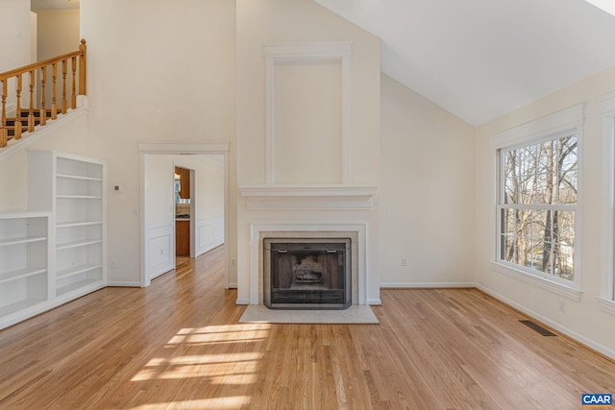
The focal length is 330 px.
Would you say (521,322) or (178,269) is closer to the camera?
(521,322)

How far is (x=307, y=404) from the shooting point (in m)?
2.07

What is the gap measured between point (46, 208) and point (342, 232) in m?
3.59

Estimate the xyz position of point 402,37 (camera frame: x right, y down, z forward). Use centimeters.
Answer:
(111, -196, 382)

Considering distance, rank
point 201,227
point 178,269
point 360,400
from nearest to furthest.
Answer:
point 360,400 → point 178,269 → point 201,227

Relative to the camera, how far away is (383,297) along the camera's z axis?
4.42 m

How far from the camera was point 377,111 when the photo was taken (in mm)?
4012

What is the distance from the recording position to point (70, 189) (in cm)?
467

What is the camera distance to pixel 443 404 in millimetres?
2076

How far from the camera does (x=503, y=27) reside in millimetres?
2867

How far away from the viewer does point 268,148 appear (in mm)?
4039

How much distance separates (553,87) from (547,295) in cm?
210

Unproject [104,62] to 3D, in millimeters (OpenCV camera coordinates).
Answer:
(-3103, -2171, 4977)

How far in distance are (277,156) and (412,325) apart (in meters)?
2.48

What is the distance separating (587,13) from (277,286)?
373cm

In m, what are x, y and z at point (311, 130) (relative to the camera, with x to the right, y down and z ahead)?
(0.05, -0.94, 4.09)

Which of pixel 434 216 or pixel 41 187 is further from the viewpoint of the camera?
pixel 434 216

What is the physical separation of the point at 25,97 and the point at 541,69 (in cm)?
688

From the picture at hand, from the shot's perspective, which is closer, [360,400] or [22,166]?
[360,400]

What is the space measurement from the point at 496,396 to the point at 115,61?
6104 mm

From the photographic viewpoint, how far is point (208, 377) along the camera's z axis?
2.39m

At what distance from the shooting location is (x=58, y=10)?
606cm

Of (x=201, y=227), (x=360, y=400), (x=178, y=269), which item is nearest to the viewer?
(x=360, y=400)
